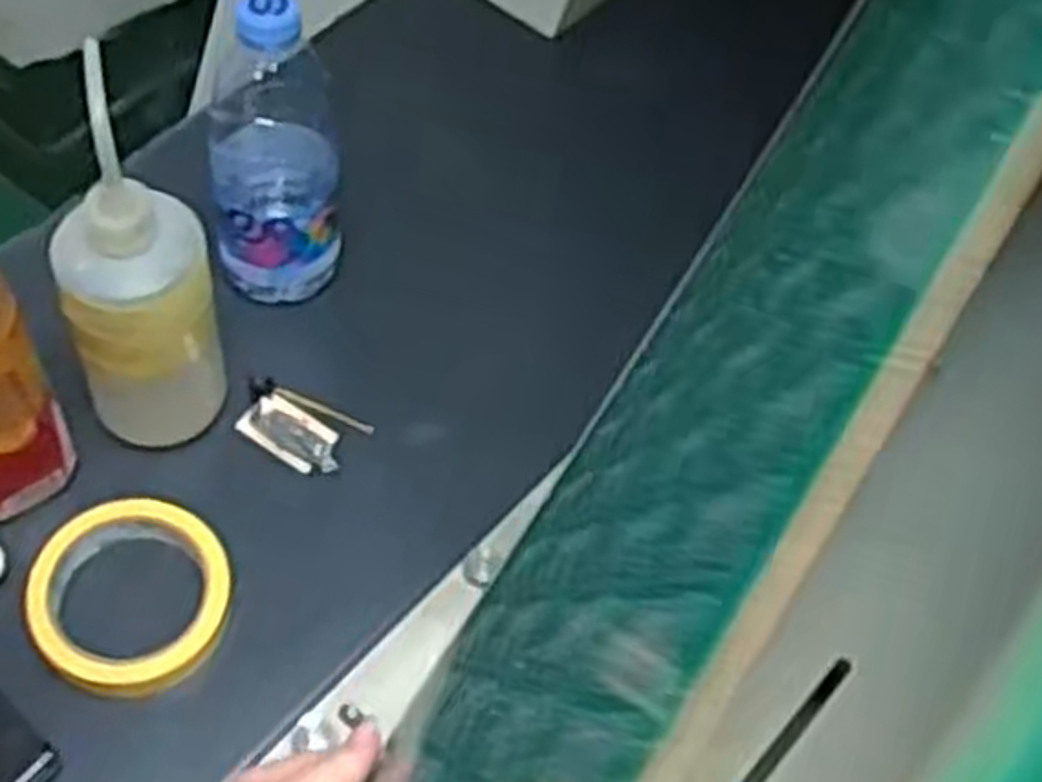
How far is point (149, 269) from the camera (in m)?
0.62
